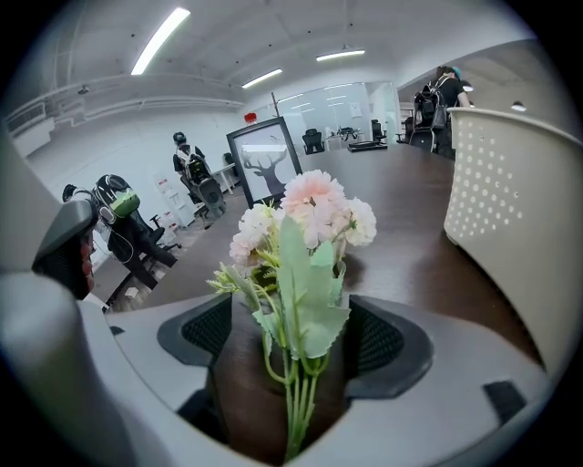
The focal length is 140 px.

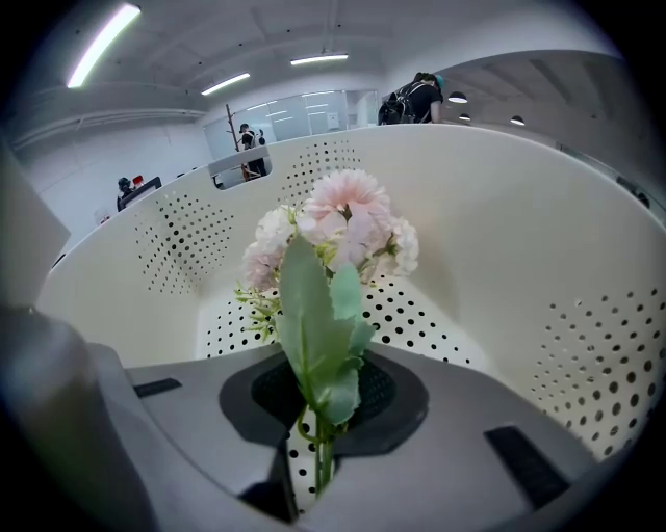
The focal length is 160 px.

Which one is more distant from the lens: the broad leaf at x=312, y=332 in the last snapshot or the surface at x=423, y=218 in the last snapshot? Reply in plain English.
Out of the broad leaf at x=312, y=332 in the last snapshot and the surface at x=423, y=218 in the last snapshot, the one further from the camera is the surface at x=423, y=218 in the last snapshot.
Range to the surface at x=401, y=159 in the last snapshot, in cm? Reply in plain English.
Along the camera's viewing axis, the surface at x=401, y=159 in the last snapshot is 10 centimetres out.
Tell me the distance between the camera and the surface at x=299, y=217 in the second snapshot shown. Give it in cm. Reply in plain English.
Seen from the camera, the surface at x=299, y=217 in the second snapshot shown lies at a depth of 10 centimetres.
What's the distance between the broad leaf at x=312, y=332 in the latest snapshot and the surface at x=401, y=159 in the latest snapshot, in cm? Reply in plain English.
The real-world distance between the broad leaf at x=312, y=332 in the latest snapshot and the surface at x=401, y=159 in the latest snapshot is approximately 14 centimetres.
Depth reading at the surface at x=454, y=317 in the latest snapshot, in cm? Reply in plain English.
The camera is separated from the surface at x=454, y=317 in the latest snapshot by 11 centimetres.
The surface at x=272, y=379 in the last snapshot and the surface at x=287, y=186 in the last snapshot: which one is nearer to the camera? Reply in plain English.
Between the surface at x=272, y=379 in the last snapshot and the surface at x=287, y=186 in the last snapshot, the lens is nearest to the surface at x=272, y=379 in the last snapshot.
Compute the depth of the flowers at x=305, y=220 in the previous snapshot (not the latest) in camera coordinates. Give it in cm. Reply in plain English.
From the lens, the flowers at x=305, y=220 in the previous snapshot (not the latest) is about 12 centimetres away.
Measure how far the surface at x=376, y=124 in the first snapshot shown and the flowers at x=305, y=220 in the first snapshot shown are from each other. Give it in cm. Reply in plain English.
The direct distance between the surface at x=376, y=124 in the first snapshot shown and the flowers at x=305, y=220 in the first snapshot shown works out to 544 centimetres.
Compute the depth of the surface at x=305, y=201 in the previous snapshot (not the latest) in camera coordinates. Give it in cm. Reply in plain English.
The range from the camera to the surface at x=305, y=201 in the previous snapshot (not the latest) is 12 centimetres.
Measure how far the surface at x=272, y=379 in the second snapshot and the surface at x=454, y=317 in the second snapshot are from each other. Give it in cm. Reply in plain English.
The distance of the surface at x=272, y=379 in the second snapshot from the surface at x=454, y=317 in the second snapshot is about 14 centimetres.
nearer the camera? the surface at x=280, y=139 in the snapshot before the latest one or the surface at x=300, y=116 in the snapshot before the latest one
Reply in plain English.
Between the surface at x=280, y=139 in the snapshot before the latest one and the surface at x=300, y=116 in the snapshot before the latest one, the one that comes first in depth is the surface at x=280, y=139 in the snapshot before the latest one.
